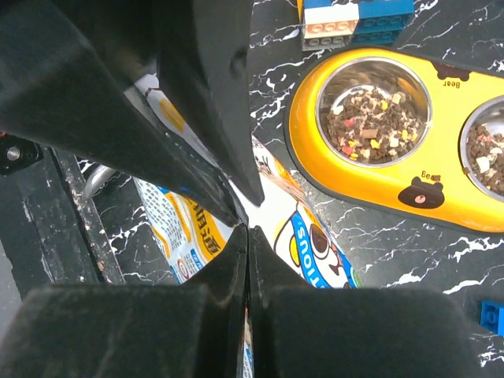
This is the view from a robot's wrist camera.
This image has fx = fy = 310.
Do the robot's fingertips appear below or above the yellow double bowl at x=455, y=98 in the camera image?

below

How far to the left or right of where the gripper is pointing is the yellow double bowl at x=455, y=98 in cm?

right by 24.7 centimeters

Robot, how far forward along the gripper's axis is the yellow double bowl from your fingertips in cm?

24.4 centimeters

